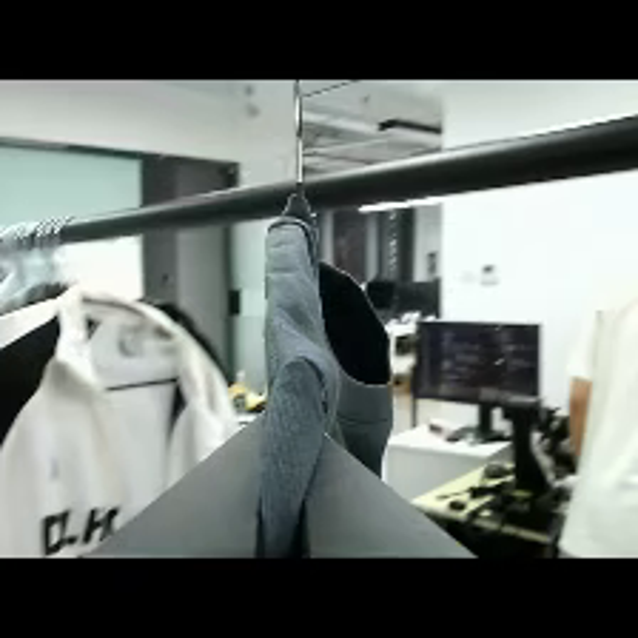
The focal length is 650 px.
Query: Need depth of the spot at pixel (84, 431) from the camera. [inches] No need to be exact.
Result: 27 in
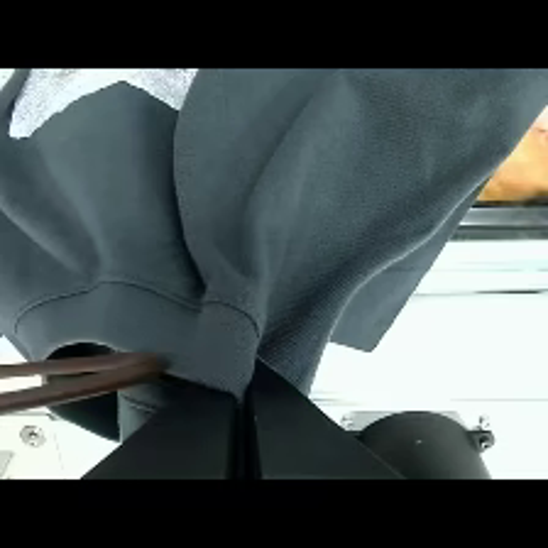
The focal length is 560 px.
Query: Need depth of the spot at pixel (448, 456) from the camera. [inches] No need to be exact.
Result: 15 in
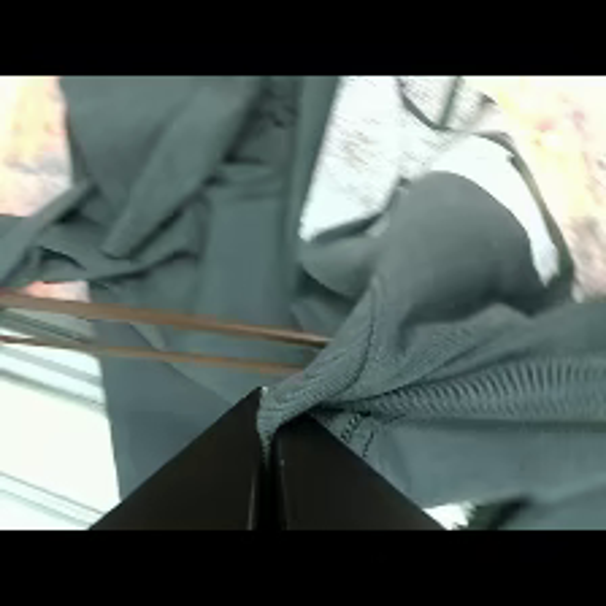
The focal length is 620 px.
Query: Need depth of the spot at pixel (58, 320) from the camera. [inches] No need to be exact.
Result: 20 in
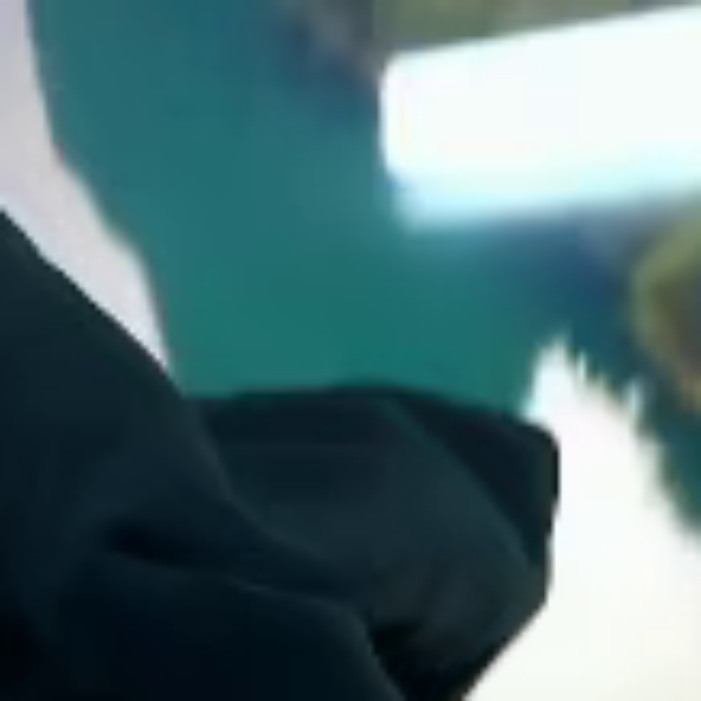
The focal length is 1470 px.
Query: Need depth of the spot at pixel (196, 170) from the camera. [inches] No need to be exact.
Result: 19 in
